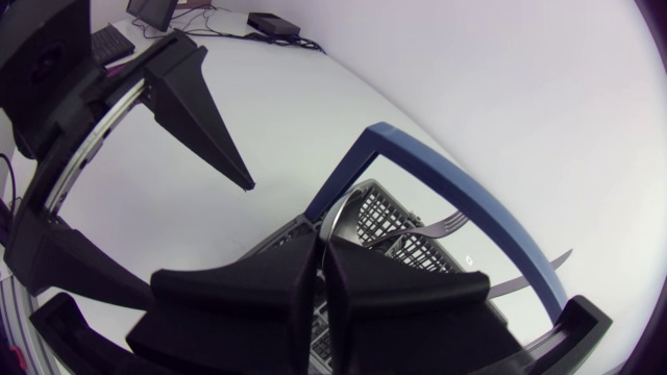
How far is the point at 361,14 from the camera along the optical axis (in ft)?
2.075

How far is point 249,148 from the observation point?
14.21 inches

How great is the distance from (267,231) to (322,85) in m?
0.442

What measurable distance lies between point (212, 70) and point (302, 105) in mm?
250

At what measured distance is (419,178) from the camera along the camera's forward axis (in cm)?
9.5

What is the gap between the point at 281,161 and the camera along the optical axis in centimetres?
36.4

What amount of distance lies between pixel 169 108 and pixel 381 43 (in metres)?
0.692

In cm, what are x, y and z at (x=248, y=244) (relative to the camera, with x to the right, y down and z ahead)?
(-8.8, 8.0, 26.0)

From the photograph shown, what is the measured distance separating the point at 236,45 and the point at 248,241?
25.51 inches

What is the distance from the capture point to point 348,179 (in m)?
0.124

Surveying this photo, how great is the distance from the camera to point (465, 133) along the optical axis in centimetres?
54.5

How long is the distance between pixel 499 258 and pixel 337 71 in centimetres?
68.4

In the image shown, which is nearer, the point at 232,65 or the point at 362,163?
the point at 362,163

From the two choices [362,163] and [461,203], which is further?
[362,163]

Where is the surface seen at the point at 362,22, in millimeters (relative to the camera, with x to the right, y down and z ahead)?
(123, -495, 644)

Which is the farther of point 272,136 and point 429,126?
point 429,126

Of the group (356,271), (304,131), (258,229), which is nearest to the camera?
(356,271)

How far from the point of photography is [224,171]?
0.393 ft

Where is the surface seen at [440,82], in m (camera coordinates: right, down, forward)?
(0.313, -0.250, 0.550)

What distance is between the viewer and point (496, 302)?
11.81 inches

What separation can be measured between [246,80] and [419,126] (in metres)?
0.485

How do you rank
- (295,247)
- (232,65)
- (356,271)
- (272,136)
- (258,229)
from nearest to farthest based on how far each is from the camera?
(356,271) → (295,247) → (258,229) → (272,136) → (232,65)

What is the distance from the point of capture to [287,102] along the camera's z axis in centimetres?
48.4
